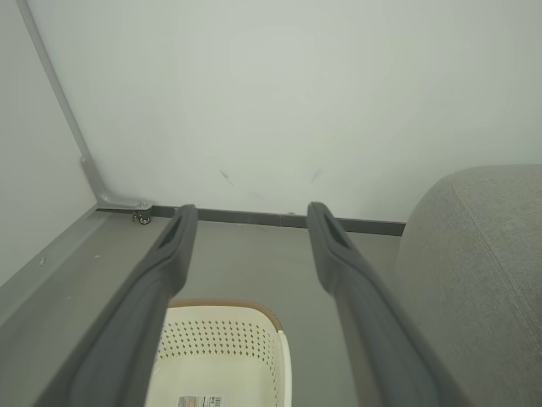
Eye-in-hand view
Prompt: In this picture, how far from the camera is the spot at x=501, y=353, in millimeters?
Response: 269 mm

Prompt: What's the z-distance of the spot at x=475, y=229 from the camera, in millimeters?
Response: 381 mm

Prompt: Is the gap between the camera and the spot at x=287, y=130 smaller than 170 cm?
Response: yes

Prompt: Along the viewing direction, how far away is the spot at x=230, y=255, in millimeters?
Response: 852 mm

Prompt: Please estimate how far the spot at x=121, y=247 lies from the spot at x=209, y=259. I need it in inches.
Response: 12.5 in

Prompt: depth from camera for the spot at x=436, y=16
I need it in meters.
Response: 0.582 m

